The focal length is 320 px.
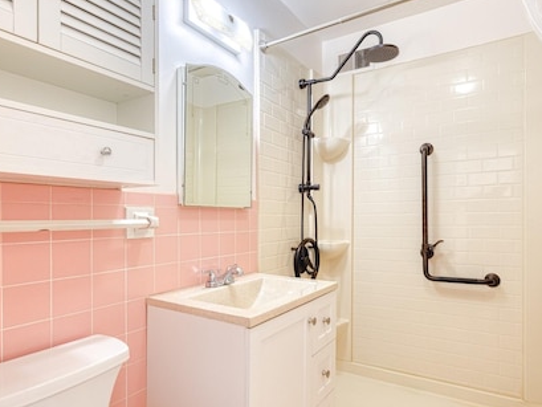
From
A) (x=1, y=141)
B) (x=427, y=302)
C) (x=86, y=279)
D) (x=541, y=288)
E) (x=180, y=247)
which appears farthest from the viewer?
(x=427, y=302)

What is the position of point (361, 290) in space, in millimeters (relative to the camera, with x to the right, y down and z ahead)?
(701, 675, 2330)

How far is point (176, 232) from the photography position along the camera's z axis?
4.75 feet

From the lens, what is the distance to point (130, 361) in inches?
48.9

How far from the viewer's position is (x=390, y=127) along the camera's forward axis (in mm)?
2269

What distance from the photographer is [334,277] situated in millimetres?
2440

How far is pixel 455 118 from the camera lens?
2025 millimetres

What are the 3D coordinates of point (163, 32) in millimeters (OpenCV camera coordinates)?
(-445, -722, 1441)

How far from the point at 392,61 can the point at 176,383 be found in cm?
239

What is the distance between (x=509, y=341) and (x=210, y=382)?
1853 millimetres

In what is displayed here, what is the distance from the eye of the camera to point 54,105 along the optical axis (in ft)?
3.61

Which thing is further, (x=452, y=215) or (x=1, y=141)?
(x=452, y=215)

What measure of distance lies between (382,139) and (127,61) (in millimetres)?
1756

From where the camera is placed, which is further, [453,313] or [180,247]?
[453,313]

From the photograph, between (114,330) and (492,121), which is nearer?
(114,330)

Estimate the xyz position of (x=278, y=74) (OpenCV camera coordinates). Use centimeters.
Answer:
(7, -83, 212)

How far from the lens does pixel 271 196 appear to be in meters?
2.02

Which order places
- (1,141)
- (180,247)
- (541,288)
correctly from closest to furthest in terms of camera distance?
(1,141), (180,247), (541,288)

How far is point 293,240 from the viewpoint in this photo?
2220 mm

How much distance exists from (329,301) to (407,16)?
2.09 meters

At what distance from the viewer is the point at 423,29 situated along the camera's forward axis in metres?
2.20

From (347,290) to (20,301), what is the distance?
196 centimetres

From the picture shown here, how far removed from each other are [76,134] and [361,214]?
1.90 metres
